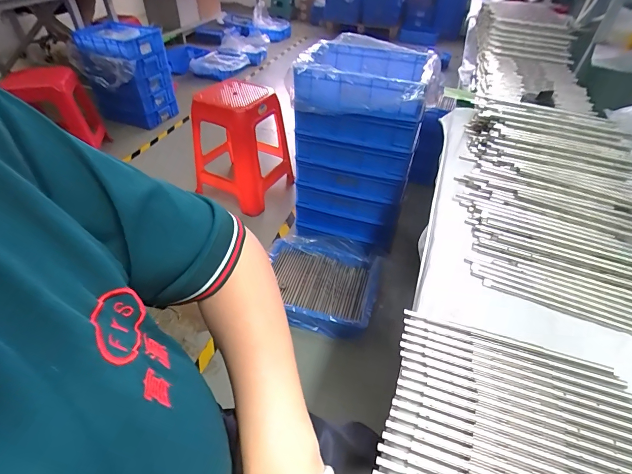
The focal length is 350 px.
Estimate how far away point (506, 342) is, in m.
0.359
